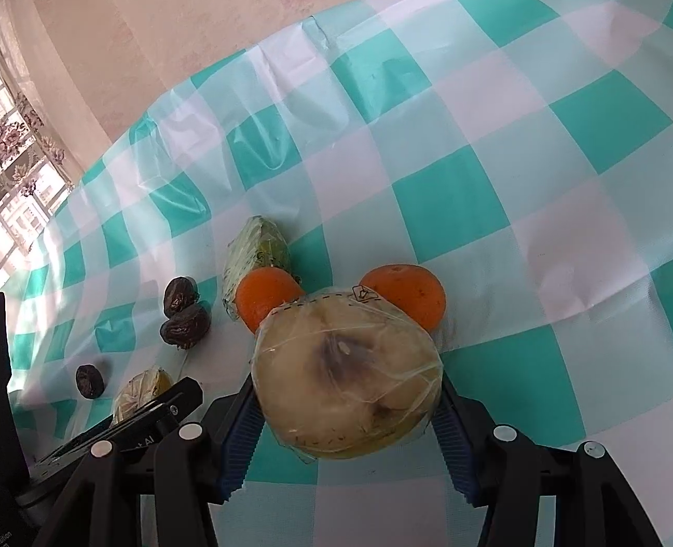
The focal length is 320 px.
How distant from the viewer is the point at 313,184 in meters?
0.230

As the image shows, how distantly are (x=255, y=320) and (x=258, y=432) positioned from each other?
0.074 meters

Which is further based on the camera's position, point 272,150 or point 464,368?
point 272,150

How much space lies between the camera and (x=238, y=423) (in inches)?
3.16

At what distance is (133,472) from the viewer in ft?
0.189

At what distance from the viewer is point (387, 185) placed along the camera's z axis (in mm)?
195

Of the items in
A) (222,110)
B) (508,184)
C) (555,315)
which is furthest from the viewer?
(222,110)

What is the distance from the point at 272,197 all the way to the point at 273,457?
0.186 m

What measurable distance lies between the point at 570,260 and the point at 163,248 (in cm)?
34.0

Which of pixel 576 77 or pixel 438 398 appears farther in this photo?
pixel 576 77

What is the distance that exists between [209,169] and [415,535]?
0.293m

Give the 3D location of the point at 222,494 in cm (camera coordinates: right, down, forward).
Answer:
(-2.8, 5.2, 5.9)

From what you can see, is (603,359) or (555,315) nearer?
(603,359)

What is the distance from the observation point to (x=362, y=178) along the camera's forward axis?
0.207 meters

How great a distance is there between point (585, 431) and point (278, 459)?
134mm

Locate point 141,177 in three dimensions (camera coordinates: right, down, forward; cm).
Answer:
(-19.8, -9.9, 27.1)

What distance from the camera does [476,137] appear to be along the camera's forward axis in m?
0.163

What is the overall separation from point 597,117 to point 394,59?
0.139m

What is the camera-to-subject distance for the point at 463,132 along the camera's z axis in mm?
168

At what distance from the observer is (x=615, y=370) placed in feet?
0.287

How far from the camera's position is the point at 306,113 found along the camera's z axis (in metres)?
0.222

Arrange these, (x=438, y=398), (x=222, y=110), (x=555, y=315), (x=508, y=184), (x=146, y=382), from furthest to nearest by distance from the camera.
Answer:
(x=222, y=110)
(x=146, y=382)
(x=508, y=184)
(x=555, y=315)
(x=438, y=398)

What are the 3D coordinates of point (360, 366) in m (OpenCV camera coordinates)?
(0.007, 0.029, 0.096)
